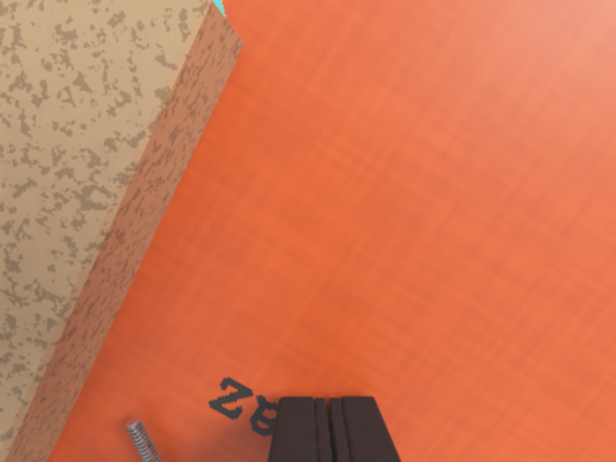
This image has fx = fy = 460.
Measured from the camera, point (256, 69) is 7.7 centimetres away.
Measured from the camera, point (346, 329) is 8.6 centimetres away.
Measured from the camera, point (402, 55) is 7.6 centimetres away.
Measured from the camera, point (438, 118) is 7.8 centimetres away.
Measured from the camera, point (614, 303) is 8.4 centimetres away.
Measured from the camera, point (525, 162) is 7.9 centimetres away.
